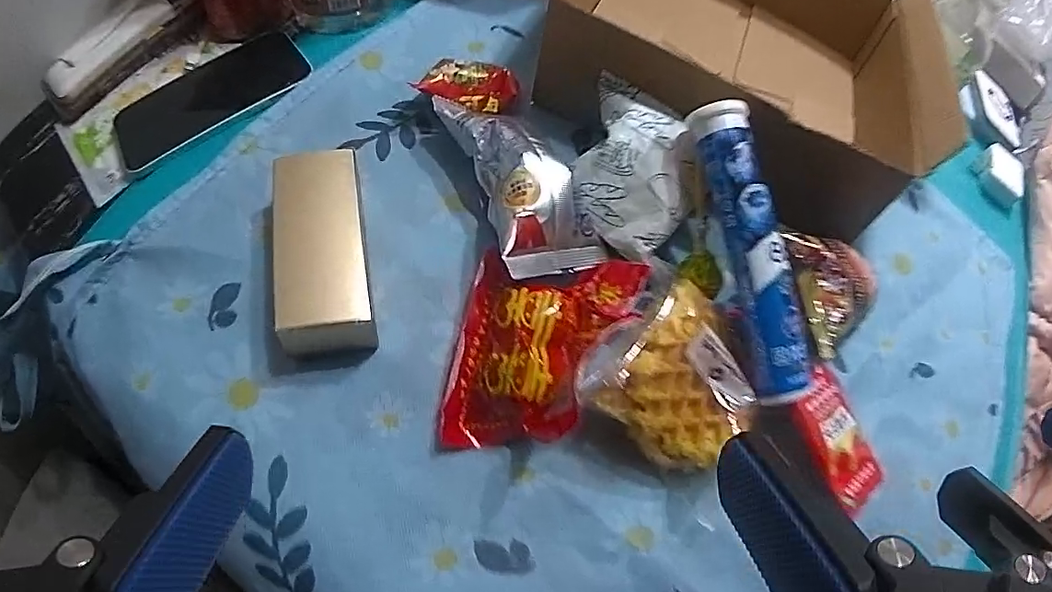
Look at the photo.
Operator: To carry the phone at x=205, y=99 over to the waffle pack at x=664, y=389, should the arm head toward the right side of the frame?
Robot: Yes.
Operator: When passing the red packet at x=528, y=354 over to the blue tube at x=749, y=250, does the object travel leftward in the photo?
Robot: No.
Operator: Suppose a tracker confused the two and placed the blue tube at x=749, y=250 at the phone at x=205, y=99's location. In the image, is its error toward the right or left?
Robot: Left.
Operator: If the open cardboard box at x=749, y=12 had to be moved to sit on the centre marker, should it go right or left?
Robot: Left.
